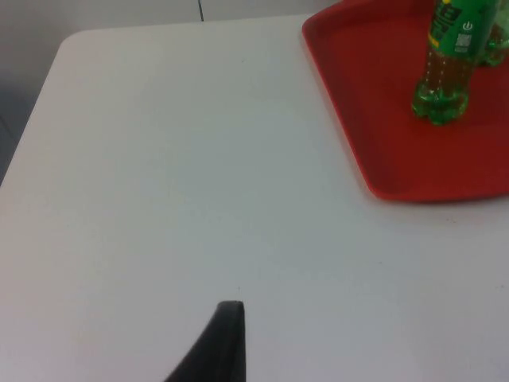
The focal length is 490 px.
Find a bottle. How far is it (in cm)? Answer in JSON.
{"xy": [462, 23], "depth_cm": 45.6}
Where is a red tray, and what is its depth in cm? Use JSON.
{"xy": [367, 45], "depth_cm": 67.0}
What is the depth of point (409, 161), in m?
0.527
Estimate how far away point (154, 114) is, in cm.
60.7
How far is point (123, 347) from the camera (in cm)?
41.4
